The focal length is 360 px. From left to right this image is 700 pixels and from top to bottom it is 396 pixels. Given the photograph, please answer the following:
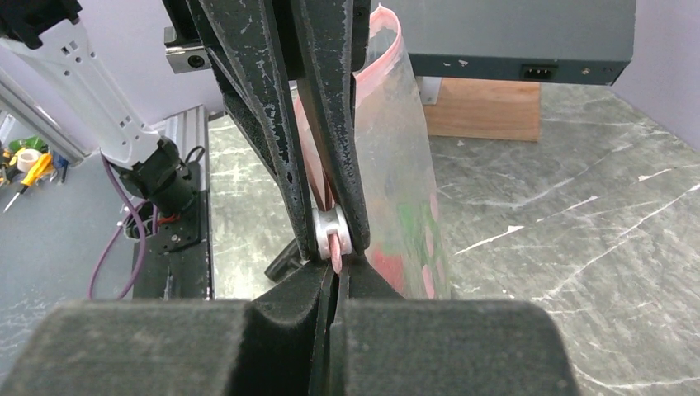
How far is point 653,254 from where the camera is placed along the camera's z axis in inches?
16.57

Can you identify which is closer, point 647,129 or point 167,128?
point 647,129

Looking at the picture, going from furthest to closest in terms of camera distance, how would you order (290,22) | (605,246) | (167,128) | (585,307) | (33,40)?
(167,128) → (605,246) → (585,307) → (33,40) → (290,22)

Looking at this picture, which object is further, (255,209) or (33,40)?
(255,209)

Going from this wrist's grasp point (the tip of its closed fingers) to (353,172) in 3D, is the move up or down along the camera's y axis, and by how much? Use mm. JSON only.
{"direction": "up", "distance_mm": 25}

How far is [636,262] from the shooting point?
0.418 meters

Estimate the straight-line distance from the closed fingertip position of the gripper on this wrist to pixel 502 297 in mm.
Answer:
346

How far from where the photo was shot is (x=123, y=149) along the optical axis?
0.477m

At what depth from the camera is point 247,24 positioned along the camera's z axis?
0.284 feet

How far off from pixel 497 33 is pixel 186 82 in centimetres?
67.6

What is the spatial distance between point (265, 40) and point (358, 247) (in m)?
0.062

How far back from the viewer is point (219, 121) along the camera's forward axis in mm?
778

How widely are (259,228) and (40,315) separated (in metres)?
0.359

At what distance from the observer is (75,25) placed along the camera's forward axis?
36.6 centimetres

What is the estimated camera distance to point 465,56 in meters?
0.351

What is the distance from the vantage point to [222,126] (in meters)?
0.763

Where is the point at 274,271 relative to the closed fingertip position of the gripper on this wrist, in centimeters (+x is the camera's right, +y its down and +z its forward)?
(-10.7, 8.4, 34.4)

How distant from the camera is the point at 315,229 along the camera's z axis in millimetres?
102

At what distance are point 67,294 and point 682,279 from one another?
841 mm

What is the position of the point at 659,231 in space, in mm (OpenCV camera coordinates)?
(373, 43, 436)

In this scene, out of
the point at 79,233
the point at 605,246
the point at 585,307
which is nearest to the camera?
the point at 585,307

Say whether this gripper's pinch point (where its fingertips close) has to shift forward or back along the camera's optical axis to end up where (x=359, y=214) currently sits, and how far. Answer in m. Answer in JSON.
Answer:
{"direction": "back", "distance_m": 0.046}

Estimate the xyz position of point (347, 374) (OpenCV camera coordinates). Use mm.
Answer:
(-1, 15, 30)

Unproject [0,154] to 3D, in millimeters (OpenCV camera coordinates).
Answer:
(-828, -97, 825)

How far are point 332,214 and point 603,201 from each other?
50.3cm

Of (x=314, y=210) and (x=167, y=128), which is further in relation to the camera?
(x=167, y=128)

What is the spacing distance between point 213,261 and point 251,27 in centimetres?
51.7
